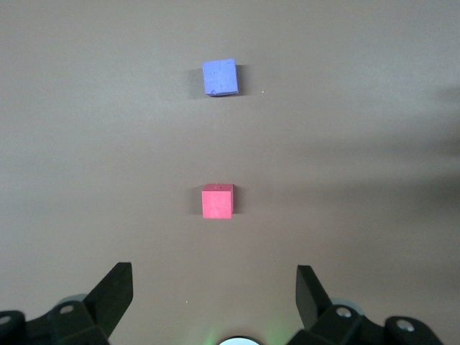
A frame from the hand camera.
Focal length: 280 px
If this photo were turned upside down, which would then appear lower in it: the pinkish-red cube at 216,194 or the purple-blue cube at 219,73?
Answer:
the purple-blue cube
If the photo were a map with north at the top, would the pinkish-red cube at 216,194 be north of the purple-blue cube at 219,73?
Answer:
no
